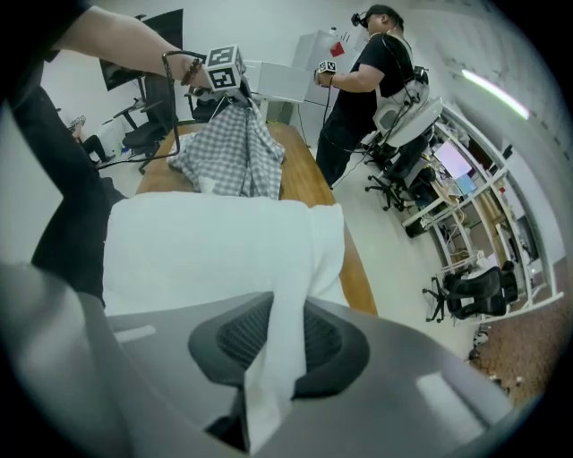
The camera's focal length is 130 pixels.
distance from camera to the spot at (402, 249) = 130 centimetres
distance from camera to the spot at (399, 231) = 142 centimetres
camera depth of the spot at (401, 175) = 118 centimetres
distance between the spot at (381, 240) and the spot at (389, 207) = 63 centimetres
Euclidean distance the spot at (357, 203) to the spot at (402, 249) = 77 centimetres
measured depth of the spot at (389, 207) = 157 centimetres
